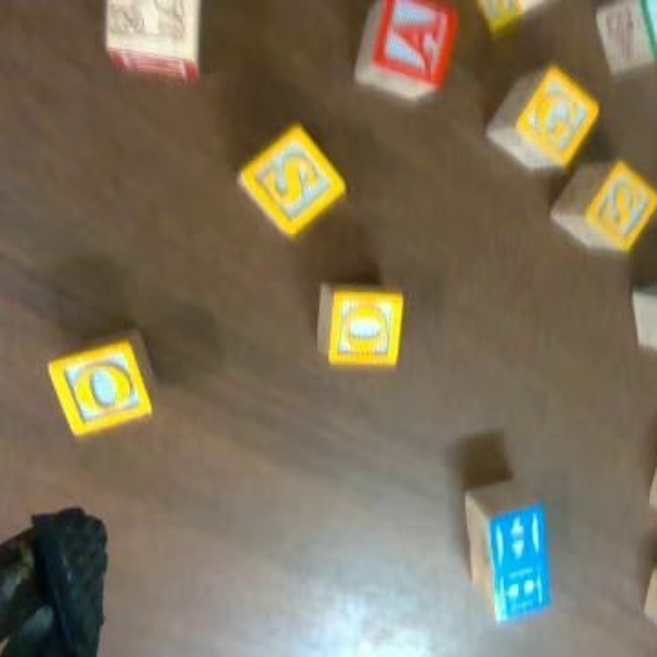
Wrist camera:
Operator: The wooden block at (x=546, y=115): lateral and vertical shift needed to align the TCP in cm?
Robot: 6.9 cm right, 4.3 cm up
Operator: distance from camera to the yellow-faced block at (x=97, y=376) in cm?
Robot: 22.7 cm
Operator: How far off is the wooden block at (x=546, y=115) from whoever took this picture in cm?
Robot: 25.4 cm
